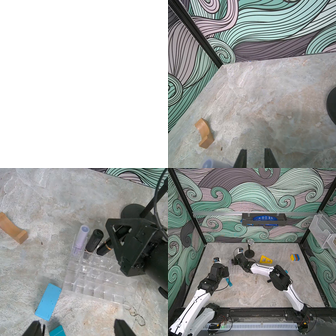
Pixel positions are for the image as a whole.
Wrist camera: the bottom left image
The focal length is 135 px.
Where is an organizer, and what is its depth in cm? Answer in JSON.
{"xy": [96, 282], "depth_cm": 30.9}
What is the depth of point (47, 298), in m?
0.25
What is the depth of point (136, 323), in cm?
29.2
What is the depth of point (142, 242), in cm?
17.5
